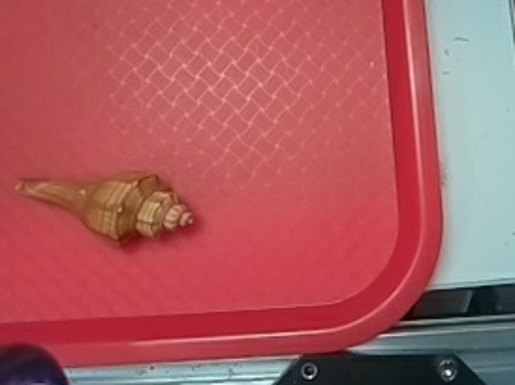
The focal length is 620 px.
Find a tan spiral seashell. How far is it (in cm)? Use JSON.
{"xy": [126, 207], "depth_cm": 31.2}
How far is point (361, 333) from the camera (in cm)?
31.0
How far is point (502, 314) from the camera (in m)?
0.325
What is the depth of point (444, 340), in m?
0.322
